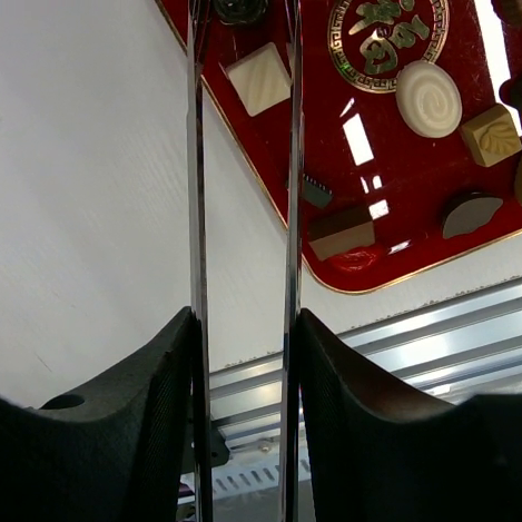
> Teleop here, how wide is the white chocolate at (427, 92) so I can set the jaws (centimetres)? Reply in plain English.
My estimate is 2.9 cm.
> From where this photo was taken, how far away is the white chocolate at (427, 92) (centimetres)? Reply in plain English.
Close to 20.2 cm.
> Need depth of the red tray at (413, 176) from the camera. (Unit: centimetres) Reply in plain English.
The red tray at (413, 176) sits about 23.2 cm away.
